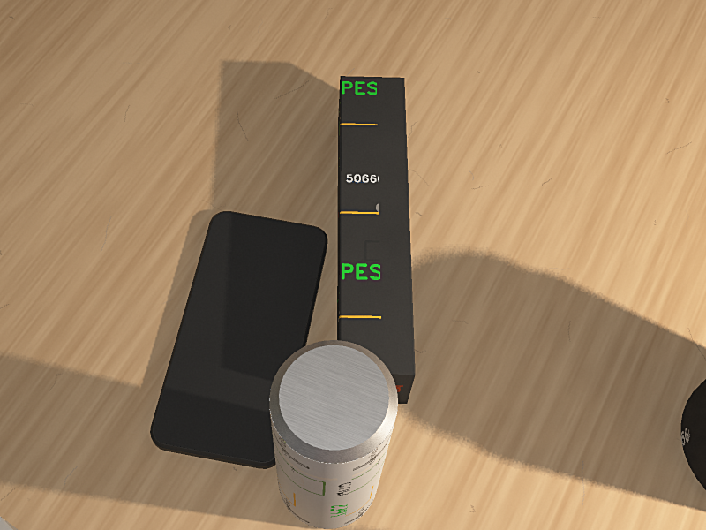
What's farther from the viewpoint: the box at 375,225 or the can at 331,430? Answer: Comparing the box at 375,225 with the can at 331,430, the object at greater depth is the box.
Are the camera and the phone at 238,337 separated by more than 1 m? Answer: no
How much farther from the camera is the point at 388,38 than the point at 261,266? Answer: Measured from the camera, the point at 388,38 sits behind the point at 261,266 by 0.094 m.
What depth would a depth sensor at the camera report for the point at 523,318? Answer: The picture puts the point at 523,318 at a depth of 0.549 m.
